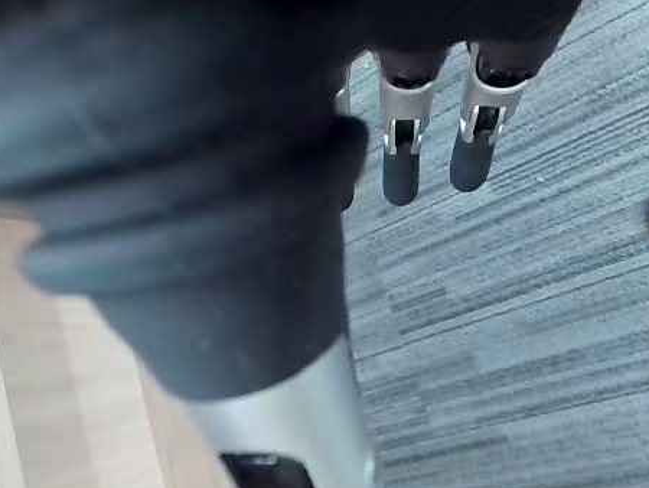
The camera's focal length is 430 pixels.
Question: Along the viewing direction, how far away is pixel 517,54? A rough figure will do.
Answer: 12 centimeters

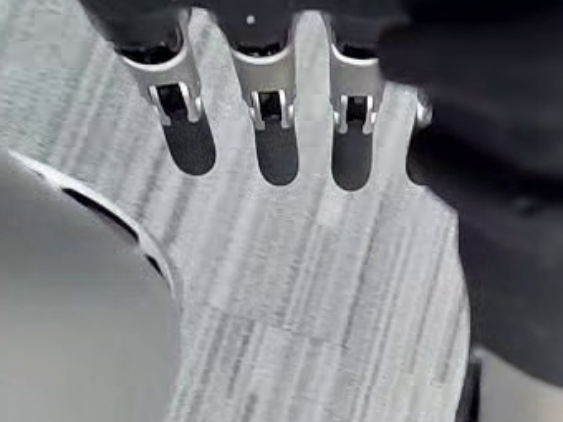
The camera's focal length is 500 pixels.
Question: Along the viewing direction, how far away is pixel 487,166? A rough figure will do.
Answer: 7 centimeters

